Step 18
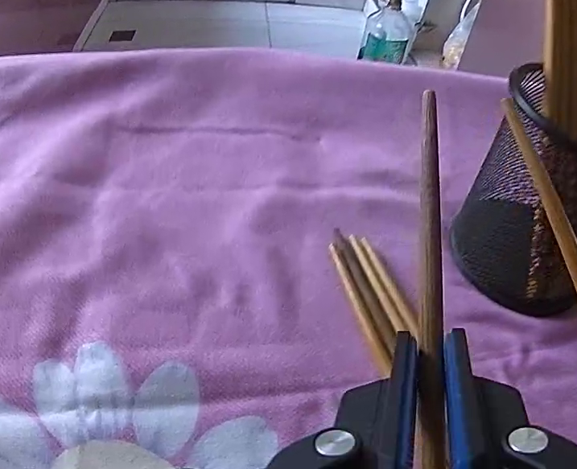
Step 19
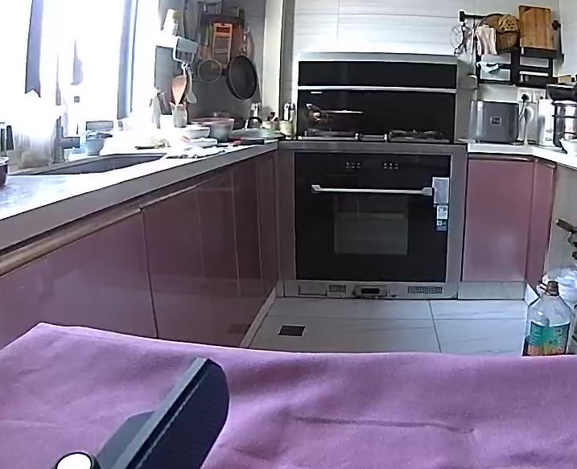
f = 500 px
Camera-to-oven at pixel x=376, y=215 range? 2.366 m.
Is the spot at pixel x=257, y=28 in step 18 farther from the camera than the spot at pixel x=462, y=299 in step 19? No.
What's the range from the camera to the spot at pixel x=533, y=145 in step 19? 2.203 m.
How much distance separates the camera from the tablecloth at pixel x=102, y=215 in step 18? 0.236 m.
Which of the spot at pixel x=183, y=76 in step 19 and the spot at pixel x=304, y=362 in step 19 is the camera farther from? The spot at pixel x=183, y=76 in step 19.
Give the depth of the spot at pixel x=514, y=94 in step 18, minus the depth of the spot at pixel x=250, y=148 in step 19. -1.704 m.
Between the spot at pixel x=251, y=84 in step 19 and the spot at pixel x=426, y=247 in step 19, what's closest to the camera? The spot at pixel x=426, y=247 in step 19.
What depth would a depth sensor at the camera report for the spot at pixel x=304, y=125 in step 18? 0.300 m.
